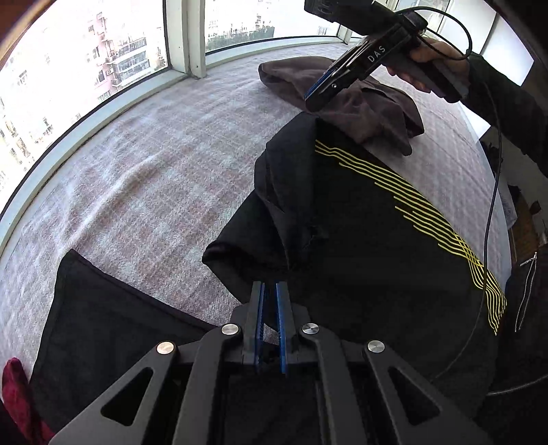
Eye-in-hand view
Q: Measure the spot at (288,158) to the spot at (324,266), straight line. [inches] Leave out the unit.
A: 4.1
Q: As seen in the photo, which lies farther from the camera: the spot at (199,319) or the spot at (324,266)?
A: spot at (324,266)
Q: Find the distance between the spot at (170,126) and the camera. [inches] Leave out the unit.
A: 8.8
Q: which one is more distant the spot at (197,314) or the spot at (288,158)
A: spot at (288,158)
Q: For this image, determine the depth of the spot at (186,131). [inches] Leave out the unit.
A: 8.7
